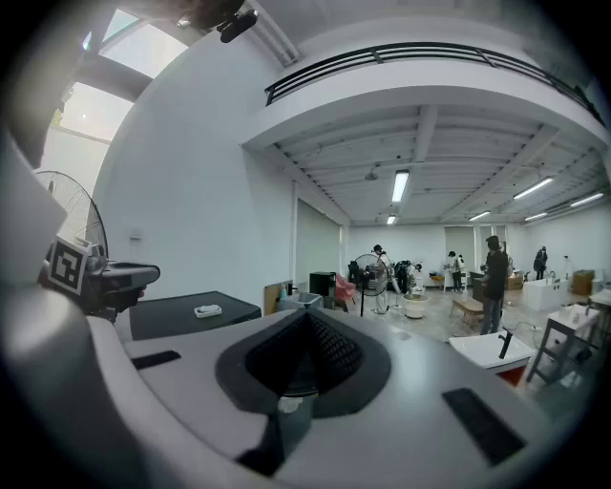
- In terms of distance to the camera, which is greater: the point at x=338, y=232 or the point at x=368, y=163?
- The point at x=338, y=232
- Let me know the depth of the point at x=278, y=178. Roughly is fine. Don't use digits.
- Two hundred nineteen centimetres
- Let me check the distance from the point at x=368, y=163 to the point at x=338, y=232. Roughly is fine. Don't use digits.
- Three hundred sixty centimetres
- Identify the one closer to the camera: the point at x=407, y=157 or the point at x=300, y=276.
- The point at x=407, y=157
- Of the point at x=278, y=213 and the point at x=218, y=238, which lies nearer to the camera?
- The point at x=218, y=238
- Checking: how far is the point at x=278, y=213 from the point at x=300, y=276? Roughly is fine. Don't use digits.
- One hundred forty-two centimetres
